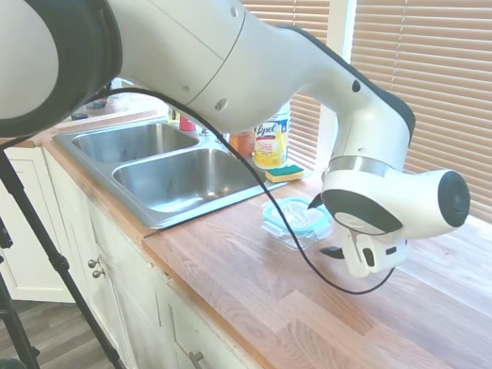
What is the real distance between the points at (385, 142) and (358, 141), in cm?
3.3
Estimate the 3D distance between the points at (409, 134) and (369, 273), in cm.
22.7
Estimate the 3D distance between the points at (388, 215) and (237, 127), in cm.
22.8
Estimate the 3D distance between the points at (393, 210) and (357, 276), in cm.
21.4
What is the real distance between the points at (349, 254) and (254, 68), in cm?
42.7
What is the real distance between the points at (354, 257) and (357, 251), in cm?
1.3
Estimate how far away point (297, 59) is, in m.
0.347
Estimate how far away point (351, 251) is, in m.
0.643
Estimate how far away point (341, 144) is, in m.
0.476
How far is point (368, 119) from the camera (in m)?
0.466
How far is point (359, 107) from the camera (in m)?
0.464
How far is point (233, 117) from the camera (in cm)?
32.2
